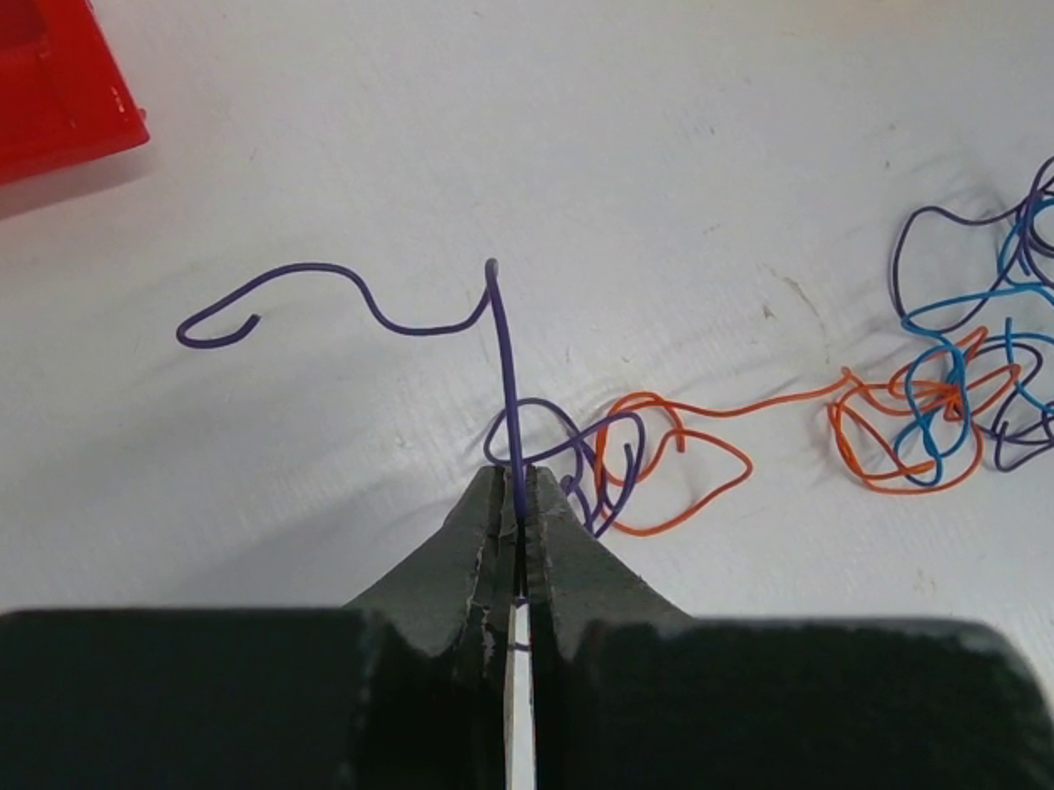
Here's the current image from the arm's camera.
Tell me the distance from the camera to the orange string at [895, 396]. 27.2 centimeters
